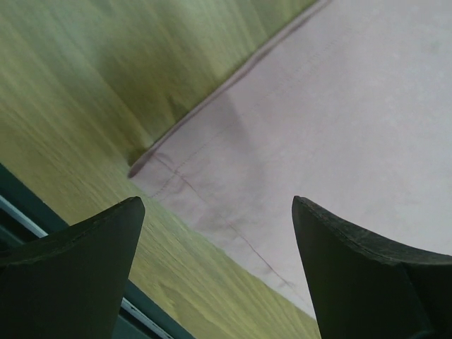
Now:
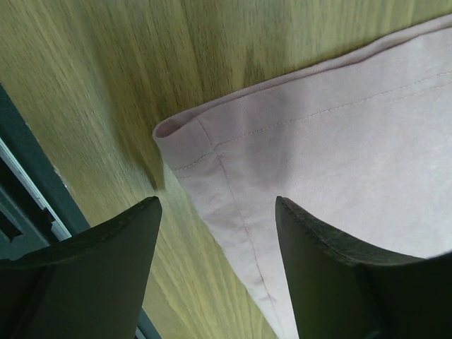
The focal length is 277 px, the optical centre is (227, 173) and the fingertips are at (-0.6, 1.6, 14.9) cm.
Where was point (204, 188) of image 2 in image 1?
[182, 204]
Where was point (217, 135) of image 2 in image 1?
[173, 162]
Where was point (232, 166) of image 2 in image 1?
[195, 180]
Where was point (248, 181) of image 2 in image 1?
[214, 188]
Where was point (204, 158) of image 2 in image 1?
[170, 181]
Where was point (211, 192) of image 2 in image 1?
[189, 205]
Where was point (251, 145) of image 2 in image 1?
[202, 159]
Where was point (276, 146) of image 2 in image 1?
[223, 153]
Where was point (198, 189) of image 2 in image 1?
[178, 206]
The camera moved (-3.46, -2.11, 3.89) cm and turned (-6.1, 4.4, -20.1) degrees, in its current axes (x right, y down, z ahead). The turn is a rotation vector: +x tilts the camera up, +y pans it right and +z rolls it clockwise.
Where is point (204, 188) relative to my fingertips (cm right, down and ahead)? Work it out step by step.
Same point in image 1: (182, 204)
Lens distortion: small
Without the rotation = (182, 204) rotated by (6.1, -4.4, 20.1) degrees = (158, 154)
Parallax in x = 158 − 204 = -46 px
Pixels from centre = 158 − 227 = -69 px
Depth = (focal length × move right − pixels from centre × move ahead) / parallax = (277 × (-3.46) − (-69) × 3.89) / (-46) = (-958.42 − (-268.41)) / (-46) = -690.01 / (-46) = 15.0 cm
Right of the camera = (x − centre x) × depth / focal length = (204 − 227) × 15.0 / 277 = -1.2 cm
Down from the camera = (y − centre y) × depth / focal length = (188 − 173) × 15.0 / 277 = 0.8 cm
From the fingertips = (right, down, depth) − fingertips = (-1.2, 0.8, 15.0) − (-0.6, 1.6, 14.9) = (-0.6, -0.8, 0.1) cm
Between the fingers? maybe
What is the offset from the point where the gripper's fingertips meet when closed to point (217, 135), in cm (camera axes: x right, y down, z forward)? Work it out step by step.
Same point in image 1: (173, 162)
Lens distortion: small
Without the rotation = (173, 162) rotated by (6.1, -4.4, 20.1) degrees = (163, 110)
Parallax in x = 163 − 217 = -54 px
Pixels from centre = 163 − 227 = -64 px
Depth = (focal length × move right − pixels from centre × move ahead) / parallax = (277 × (-3.46) − (-64) × 3.89) / (-54) = (-958.42 − (-248.96)) / (-54) = -709.46 / (-54) = 13.1 cm
Right of the camera = (x − centre x) × depth / focal length = (217 − 227) × 13.1 / 277 = -0.5 cm
Down from the camera = (y − centre y) × depth / focal length = (135 − 173) × 13.1 / 277 = -1.8 cm
From the fingertips = (right, down, depth) − fingertips = (-0.5, -1.8, 13.1) − (-0.6, 1.6, 14.9) = (0.1, -3.4, -1.8) cm
Between the fingers? no
